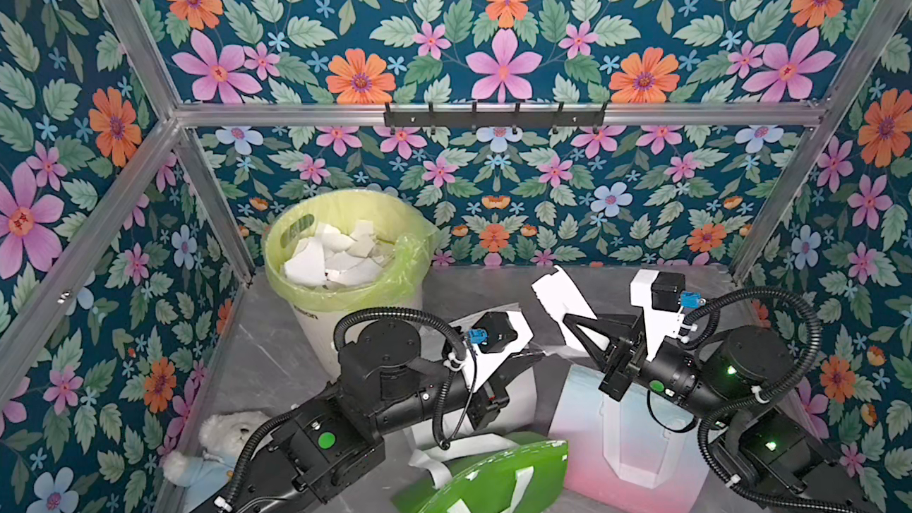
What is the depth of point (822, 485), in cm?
47.8
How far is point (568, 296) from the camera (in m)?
0.590
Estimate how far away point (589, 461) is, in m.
0.798
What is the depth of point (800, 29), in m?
0.848
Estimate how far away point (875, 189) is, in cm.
86.5
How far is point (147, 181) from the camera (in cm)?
85.8
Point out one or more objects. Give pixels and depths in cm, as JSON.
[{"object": "green white tote bag", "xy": [476, 493], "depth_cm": 68.7}, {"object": "black hook rack", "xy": [430, 119], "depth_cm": 92.8}, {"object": "torn paper pieces in bin", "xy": [356, 257], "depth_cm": 90.7}]
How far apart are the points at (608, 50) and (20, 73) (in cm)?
84.7
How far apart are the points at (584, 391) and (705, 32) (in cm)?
62.3
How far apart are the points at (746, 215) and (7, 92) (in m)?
1.299
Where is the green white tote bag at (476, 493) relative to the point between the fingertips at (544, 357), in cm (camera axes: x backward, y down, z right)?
-10.2, 18.9, -7.6
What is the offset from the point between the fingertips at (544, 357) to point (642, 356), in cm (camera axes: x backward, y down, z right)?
4.5, -0.4, 9.5
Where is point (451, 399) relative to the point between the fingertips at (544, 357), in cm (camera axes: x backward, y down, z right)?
6.4, 3.8, -10.4
